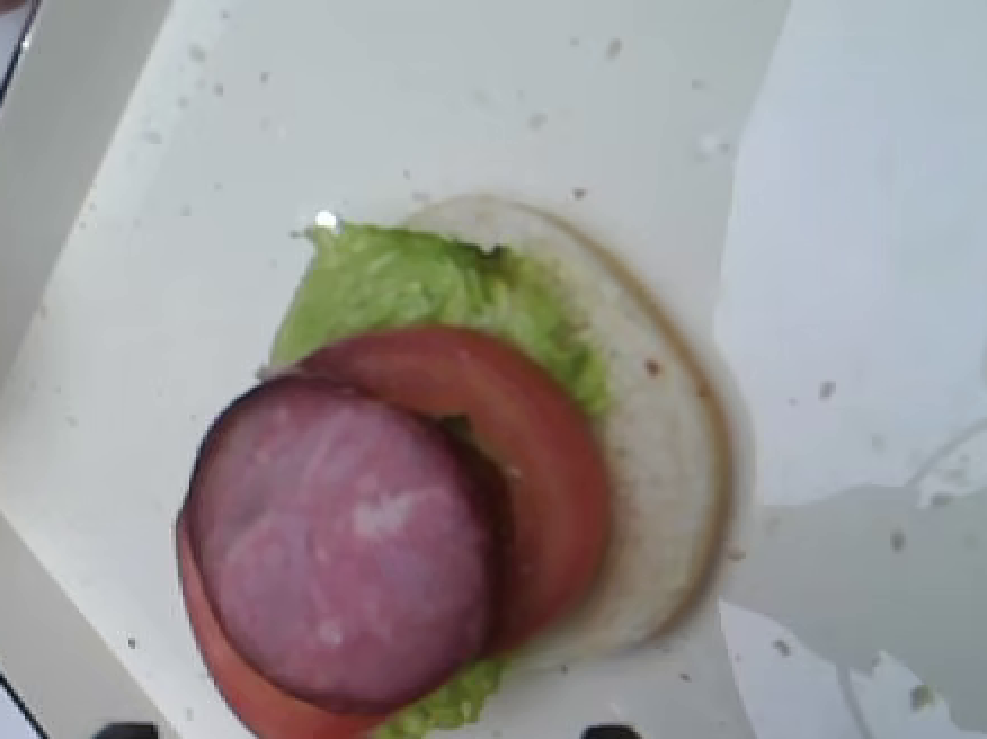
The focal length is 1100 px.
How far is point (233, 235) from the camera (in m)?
0.235
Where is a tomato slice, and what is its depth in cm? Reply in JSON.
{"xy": [440, 372], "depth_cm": 17.4}
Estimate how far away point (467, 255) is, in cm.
18.4
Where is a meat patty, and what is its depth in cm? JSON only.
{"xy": [339, 517], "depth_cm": 17.5}
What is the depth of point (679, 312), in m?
0.182
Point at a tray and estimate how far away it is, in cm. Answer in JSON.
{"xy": [841, 185], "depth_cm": 16.6}
